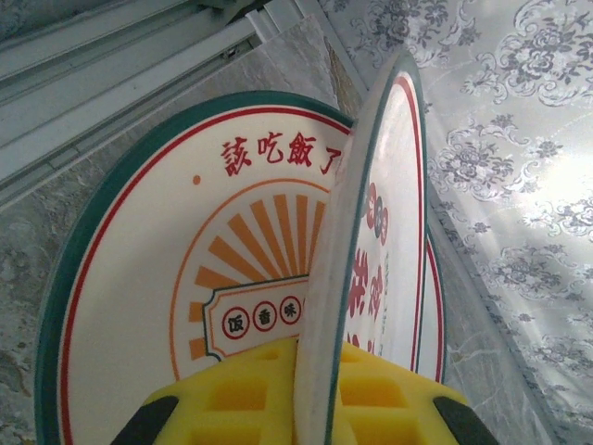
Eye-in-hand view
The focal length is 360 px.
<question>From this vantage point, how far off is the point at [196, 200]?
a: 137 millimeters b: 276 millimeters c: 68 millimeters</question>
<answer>a</answer>
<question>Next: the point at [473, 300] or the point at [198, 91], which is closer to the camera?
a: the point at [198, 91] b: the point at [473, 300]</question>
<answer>a</answer>
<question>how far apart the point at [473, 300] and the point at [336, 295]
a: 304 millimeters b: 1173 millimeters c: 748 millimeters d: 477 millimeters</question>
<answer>a</answer>
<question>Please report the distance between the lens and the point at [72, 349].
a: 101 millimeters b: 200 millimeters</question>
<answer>a</answer>
